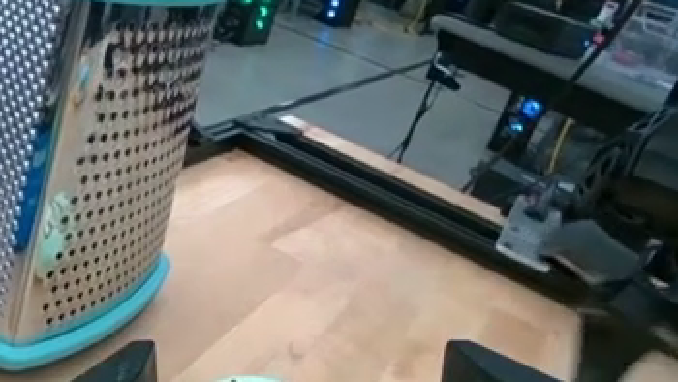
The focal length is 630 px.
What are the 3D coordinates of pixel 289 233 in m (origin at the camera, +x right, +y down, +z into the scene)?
(-0.043, 0.037, 0.535)

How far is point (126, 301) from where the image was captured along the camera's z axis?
33.8cm

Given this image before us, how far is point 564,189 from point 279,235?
0.332 m

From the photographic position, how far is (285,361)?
0.378m

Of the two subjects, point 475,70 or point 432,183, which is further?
point 475,70

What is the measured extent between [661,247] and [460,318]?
0.672 ft

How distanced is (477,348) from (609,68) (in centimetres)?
101.3

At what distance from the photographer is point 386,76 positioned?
17.539ft

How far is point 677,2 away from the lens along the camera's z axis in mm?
1200

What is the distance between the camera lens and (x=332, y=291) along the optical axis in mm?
473

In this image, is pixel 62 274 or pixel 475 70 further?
pixel 475 70

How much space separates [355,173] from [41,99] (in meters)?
0.465

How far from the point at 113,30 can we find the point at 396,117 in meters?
4.191

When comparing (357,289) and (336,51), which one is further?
(336,51)

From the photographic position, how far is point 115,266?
31.6 cm

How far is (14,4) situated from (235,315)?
0.239 m

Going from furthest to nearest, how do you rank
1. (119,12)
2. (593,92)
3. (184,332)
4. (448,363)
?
1. (593,92)
2. (184,332)
3. (119,12)
4. (448,363)

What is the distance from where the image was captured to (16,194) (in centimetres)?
25.2

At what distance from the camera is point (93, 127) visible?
9.99 inches

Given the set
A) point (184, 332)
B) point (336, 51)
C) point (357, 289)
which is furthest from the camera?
point (336, 51)

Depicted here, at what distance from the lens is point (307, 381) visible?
0.371 meters

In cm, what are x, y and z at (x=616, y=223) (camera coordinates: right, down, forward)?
(23.9, 3.1, 58.8)

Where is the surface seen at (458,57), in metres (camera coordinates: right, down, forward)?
(0.192, -0.219, 1.114)
